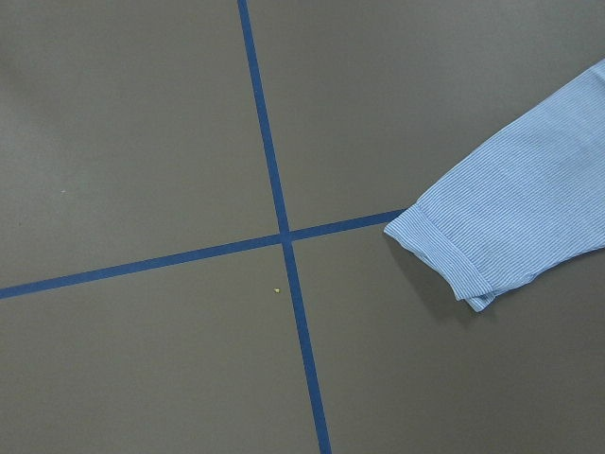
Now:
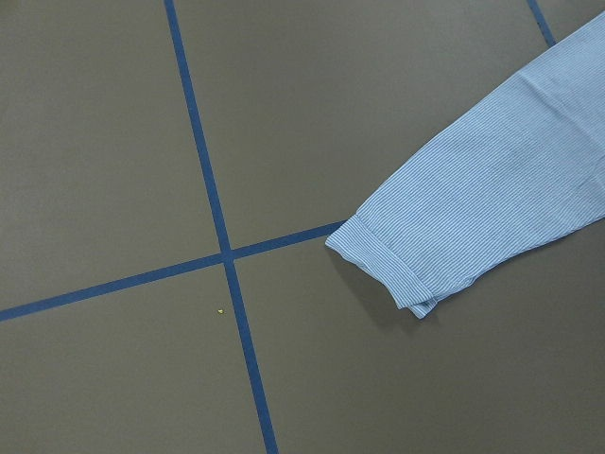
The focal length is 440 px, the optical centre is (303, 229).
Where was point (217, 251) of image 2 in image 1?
[276, 231]
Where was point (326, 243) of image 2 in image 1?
[385, 230]
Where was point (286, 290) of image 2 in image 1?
[343, 274]
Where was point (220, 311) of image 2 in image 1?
[277, 290]
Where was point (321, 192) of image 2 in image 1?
[382, 179]
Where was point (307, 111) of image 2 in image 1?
[372, 98]
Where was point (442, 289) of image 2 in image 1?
[502, 284]
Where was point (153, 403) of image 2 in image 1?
[208, 374]
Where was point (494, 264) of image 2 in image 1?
[557, 262]
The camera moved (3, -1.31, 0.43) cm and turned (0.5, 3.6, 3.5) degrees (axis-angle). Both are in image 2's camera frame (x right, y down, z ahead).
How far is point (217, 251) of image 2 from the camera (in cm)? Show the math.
In image 1: (276, 231)
Lens distortion: small
Corrected for the turn = (276, 231) rotated by (-0.5, -3.6, -3.5) degrees = (248, 237)
Disparity in x = 248 - 217 = 31 px
Pixels from centre = 248 - 303 = -55 px
Depth = (focal length * move right - pixels from centre * move ahead) / disparity = (440 * 3 - (-55) * 0.43) / 31 = (1320 - (-23.65)) / 31 = 1343.65 / 31 = 43.3 cm
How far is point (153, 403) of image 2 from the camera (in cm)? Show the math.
In image 1: (208, 374)
Lens distortion: small
Corrected for the turn = (208, 374) rotated by (-0.5, -3.6, -3.5) degrees = (188, 387)
Disparity in x = 188 - 153 = 35 px
Pixels from centre = 188 - 303 = -115 px
Depth = (focal length * move right - pixels from centre * move ahead) / disparity = (440 * 3 - (-115) * 0.43) / 35 = (1320 - (-49.45)) / 35 = 1369.45 / 35 = 39.1 cm
